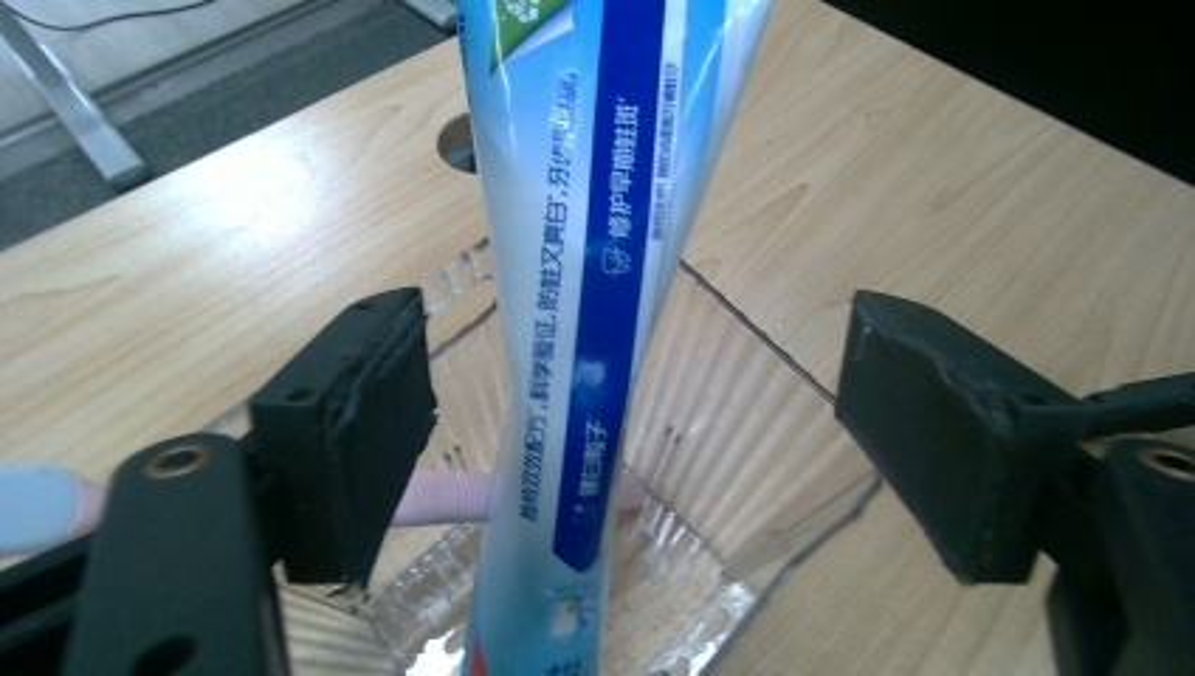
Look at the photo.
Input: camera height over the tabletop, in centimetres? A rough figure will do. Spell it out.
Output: twenty-two centimetres
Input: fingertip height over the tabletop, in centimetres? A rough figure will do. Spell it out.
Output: twelve centimetres
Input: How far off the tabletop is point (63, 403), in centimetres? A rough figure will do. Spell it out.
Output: zero centimetres
